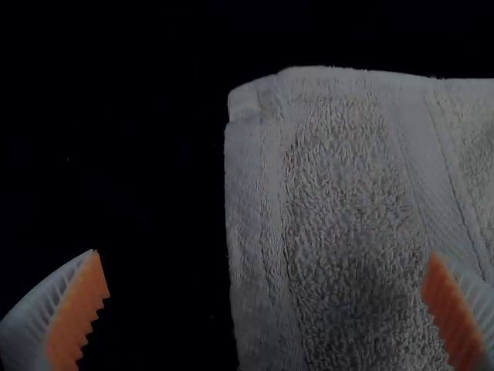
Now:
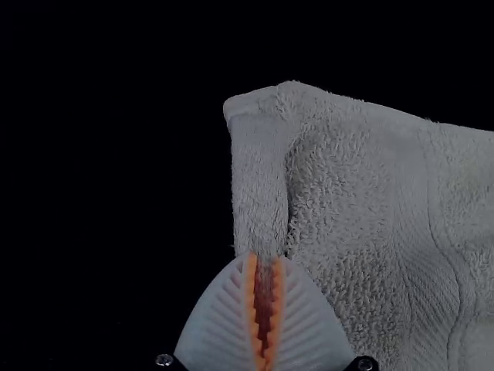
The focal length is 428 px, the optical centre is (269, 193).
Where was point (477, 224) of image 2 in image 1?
out of view
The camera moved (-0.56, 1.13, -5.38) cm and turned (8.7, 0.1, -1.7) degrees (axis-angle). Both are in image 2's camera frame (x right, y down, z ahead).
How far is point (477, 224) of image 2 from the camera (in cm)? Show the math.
Same point in image 1: out of view, so can't triangulate
Depth by eye ~ 16.0 cm
